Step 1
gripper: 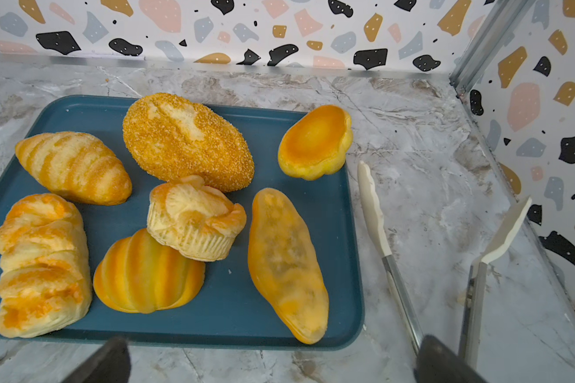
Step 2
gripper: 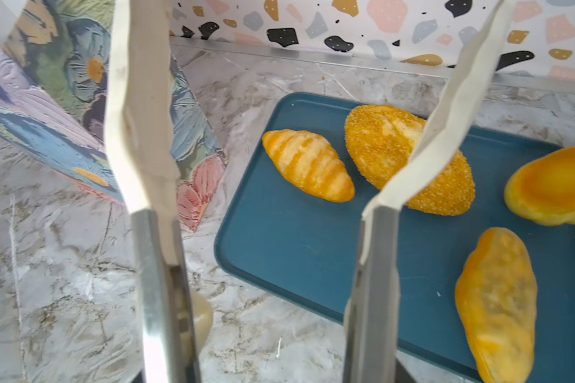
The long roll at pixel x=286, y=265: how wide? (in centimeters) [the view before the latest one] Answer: Around 6.0 cm across.
